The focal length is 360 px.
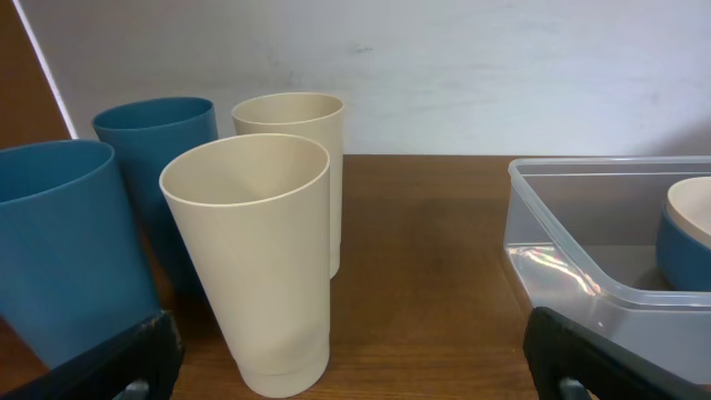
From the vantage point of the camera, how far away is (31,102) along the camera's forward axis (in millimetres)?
582

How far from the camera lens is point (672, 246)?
308 mm

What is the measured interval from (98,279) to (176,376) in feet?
0.509

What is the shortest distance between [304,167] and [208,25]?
1.460 feet

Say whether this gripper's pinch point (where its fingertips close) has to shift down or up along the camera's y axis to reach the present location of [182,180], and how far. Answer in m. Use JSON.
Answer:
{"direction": "up", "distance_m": 0.045}

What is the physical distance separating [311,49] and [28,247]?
1.526ft

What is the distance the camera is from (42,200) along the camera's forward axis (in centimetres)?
17.2

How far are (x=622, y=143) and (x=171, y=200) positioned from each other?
27.56 inches

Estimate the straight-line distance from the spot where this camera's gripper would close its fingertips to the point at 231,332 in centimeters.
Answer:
15.1

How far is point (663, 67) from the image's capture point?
0.541m

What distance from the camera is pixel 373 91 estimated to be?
1.912 ft

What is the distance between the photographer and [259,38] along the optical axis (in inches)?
21.63

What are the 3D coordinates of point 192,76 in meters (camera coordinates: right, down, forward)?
(-0.268, -0.204, 0.584)

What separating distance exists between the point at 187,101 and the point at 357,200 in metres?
0.247

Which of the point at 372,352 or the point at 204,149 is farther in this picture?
the point at 372,352

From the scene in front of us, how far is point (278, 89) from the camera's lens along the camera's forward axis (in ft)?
1.932

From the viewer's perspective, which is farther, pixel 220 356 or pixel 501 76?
pixel 501 76

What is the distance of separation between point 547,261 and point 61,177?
366mm

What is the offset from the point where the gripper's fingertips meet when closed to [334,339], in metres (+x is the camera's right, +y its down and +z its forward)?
(-0.018, 0.081, 0.203)

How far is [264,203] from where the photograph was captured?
16.0 centimetres

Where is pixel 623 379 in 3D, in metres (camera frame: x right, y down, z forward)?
(0.046, 0.031, 0.062)

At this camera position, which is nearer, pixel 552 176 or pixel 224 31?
pixel 552 176

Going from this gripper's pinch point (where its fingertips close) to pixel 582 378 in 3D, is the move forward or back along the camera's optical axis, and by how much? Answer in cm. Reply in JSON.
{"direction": "back", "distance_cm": 2.2}

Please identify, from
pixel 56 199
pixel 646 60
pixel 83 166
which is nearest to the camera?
pixel 56 199

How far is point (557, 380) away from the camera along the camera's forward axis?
83mm

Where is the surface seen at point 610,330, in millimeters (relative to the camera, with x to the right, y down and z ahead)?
(160, 82, 225)

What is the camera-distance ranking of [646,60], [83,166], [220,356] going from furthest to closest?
[646,60] → [220,356] → [83,166]
